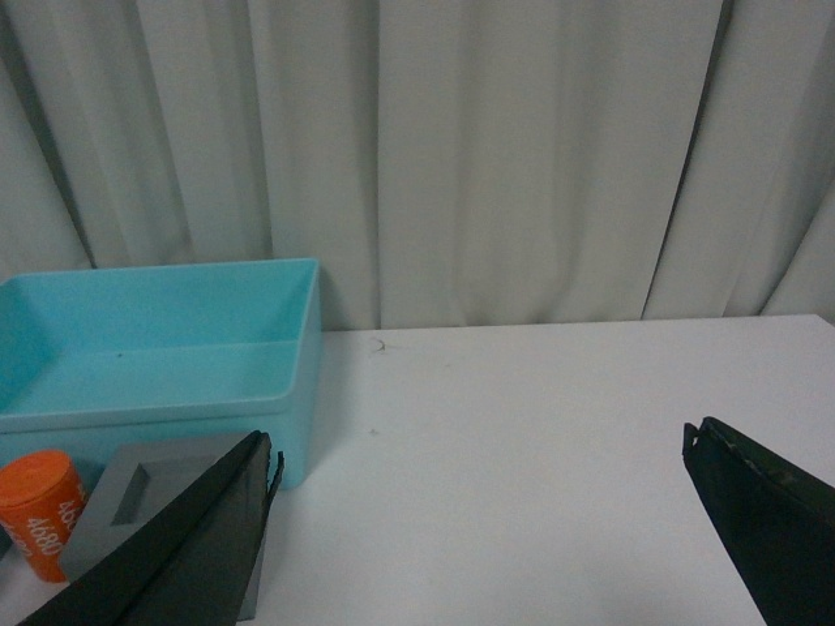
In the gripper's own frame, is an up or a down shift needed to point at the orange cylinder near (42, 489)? Down
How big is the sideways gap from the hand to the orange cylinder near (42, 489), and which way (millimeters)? Left: 242 mm
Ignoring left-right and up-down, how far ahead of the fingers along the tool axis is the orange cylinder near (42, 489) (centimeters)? 14.7 cm
